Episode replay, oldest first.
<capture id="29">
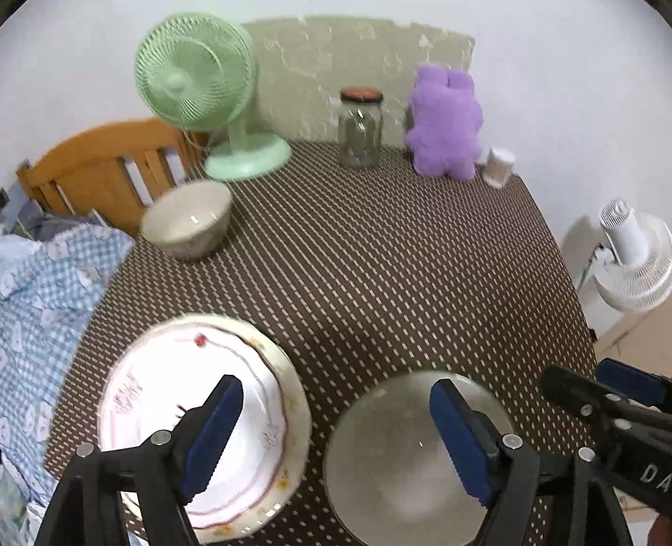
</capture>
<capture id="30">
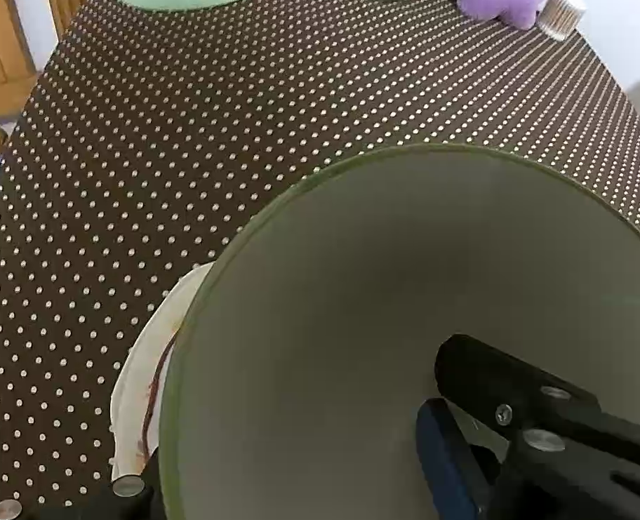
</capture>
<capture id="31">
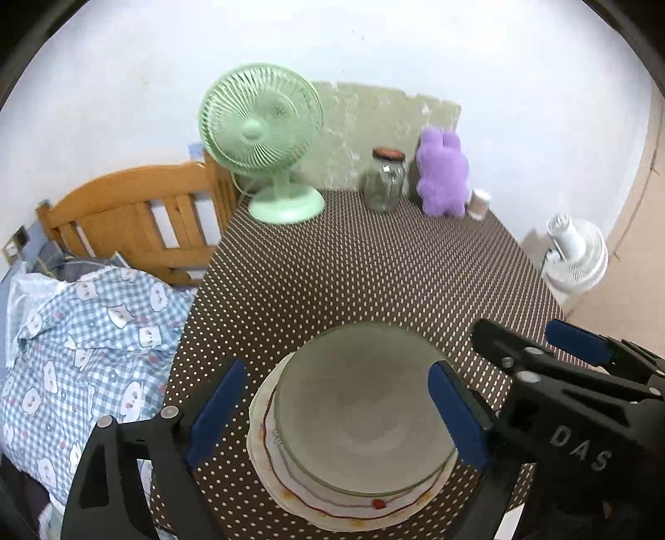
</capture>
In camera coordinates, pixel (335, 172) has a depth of 602 millimeters.
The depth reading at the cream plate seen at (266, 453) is 188 millimeters.
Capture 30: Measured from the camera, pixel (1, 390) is 183 millimeters away.
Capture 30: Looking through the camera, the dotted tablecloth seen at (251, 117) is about 305 millimeters away.
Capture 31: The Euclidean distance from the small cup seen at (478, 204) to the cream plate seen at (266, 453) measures 678 millimeters.
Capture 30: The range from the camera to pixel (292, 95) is 322 millimeters.
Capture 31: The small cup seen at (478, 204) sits 559 millimeters from the camera.
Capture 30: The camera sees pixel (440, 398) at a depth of 114 millimeters.
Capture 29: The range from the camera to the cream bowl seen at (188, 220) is 362 millimeters.
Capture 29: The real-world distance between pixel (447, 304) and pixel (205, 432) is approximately 299 millimeters.
